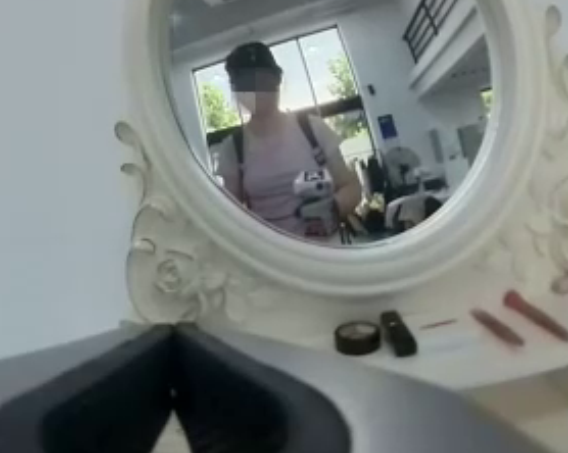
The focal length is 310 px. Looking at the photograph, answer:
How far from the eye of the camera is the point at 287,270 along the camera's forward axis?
0.371 meters

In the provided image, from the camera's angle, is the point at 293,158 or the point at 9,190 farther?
the point at 9,190

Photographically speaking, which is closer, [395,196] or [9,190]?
[395,196]

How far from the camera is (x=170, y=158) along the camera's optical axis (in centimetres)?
36.8

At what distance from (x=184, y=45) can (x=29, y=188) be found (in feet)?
1.397

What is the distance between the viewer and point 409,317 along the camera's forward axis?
1.227 ft

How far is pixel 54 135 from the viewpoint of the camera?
1.452ft

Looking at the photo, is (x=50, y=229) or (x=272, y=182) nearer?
(x=272, y=182)

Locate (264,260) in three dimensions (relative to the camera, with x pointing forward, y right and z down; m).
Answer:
(0.373, -0.022, 0.040)

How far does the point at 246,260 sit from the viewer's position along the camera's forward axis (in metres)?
0.376

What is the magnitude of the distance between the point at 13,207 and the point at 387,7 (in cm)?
76.5

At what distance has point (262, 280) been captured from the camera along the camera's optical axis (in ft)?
1.277

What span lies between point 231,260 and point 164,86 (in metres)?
0.253

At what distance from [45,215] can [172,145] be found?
335 millimetres

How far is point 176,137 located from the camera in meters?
0.370

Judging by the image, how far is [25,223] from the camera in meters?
0.482

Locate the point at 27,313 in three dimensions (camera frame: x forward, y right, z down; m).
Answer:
(0.512, -0.523, 0.216)

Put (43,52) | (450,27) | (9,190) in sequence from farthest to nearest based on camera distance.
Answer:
1. (9,190)
2. (43,52)
3. (450,27)

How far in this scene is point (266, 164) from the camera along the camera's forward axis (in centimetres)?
39.2

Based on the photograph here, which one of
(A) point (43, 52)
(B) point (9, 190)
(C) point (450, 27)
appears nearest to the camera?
(C) point (450, 27)

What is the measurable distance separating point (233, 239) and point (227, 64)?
0.783ft

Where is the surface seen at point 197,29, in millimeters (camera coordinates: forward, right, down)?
(378, -111, -285)

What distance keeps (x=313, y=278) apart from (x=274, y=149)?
0.533 feet
